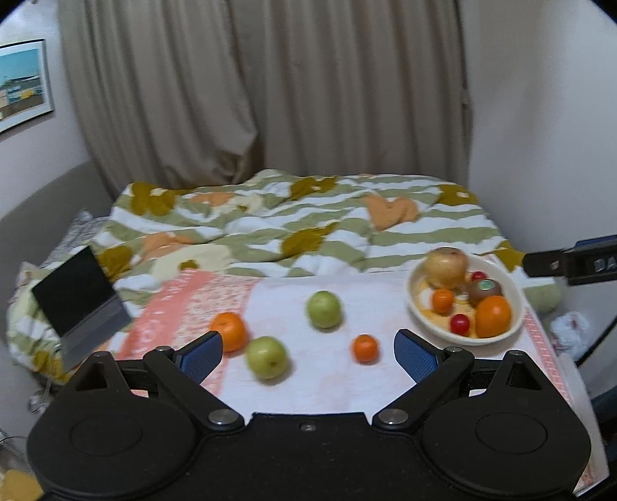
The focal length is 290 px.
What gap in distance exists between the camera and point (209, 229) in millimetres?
1058

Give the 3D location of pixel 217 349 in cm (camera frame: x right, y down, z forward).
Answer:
(-4.5, 4.0, 13.4)

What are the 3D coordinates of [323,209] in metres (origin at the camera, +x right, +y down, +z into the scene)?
(0.057, -0.231, 1.106)

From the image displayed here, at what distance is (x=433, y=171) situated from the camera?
4.831 ft

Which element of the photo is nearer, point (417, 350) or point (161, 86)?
point (417, 350)

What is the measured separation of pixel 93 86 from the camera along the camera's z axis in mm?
1051

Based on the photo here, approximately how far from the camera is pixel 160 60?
102.4 cm

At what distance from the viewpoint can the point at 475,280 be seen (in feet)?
1.31

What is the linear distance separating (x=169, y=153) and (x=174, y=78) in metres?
0.41

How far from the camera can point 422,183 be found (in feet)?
4.04

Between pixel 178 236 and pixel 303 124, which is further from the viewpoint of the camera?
pixel 303 124

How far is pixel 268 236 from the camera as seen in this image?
3.191 feet

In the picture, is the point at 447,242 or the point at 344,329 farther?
the point at 447,242

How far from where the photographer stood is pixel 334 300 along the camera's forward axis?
1.319 ft

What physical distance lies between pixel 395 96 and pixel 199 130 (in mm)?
1017

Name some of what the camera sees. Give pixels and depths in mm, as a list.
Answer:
- small tangerine (364, 348): 347 mm
- pink-bordered cloth (293, 389): 339 mm
- green apple (266, 357): 334 mm

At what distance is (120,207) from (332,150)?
1106 millimetres

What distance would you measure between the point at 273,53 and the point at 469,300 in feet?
4.44
